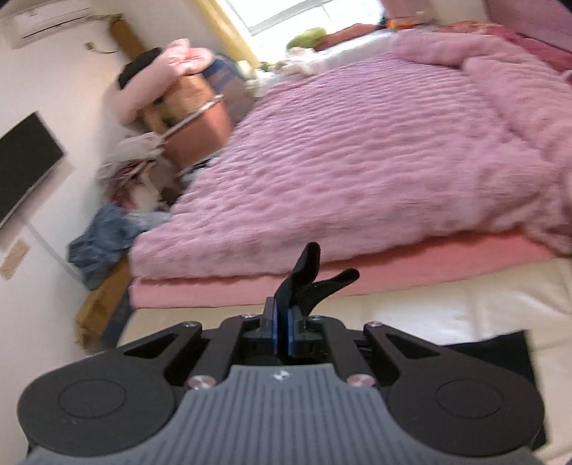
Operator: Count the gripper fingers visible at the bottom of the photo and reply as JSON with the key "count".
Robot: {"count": 2}
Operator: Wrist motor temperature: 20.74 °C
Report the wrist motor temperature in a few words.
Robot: 20.74 °C
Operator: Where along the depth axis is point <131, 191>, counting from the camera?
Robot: 1.68 metres
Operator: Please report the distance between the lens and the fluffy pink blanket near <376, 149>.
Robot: 0.69 metres
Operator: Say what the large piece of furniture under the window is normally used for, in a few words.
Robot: Sleeping and resting
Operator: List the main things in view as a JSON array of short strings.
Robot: ["bed", "pink blanket", "black cloth", "gripper", "window", "wall"]
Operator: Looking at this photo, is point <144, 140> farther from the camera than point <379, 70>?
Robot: Yes
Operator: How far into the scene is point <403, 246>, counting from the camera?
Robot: 0.51 metres
